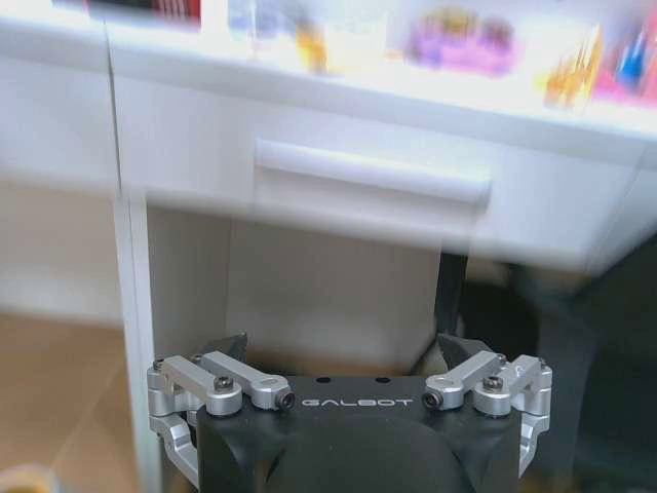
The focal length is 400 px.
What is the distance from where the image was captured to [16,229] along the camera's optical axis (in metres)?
0.97

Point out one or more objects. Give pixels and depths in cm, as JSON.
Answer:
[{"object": "drawer handle", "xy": [375, 168], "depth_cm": 37.3}]

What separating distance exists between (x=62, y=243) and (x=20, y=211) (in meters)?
0.11

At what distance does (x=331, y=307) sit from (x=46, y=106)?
2.528 ft

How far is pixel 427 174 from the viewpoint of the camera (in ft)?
1.23

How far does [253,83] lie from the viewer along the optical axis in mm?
347

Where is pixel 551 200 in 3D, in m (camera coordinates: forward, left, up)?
(0.386, -0.220, 0.048)

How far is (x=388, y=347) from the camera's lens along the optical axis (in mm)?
1076

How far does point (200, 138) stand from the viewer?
36.9 cm

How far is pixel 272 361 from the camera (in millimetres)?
1065

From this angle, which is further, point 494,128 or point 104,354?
point 104,354

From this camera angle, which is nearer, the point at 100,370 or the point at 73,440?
the point at 73,440

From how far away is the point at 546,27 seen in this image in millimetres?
670

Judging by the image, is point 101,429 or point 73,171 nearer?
point 73,171

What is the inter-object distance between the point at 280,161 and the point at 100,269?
84.4 cm

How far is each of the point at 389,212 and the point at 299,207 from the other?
89 millimetres

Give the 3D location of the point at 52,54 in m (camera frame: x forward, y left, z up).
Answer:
(0.342, 0.233, 0.168)

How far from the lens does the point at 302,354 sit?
1095 millimetres
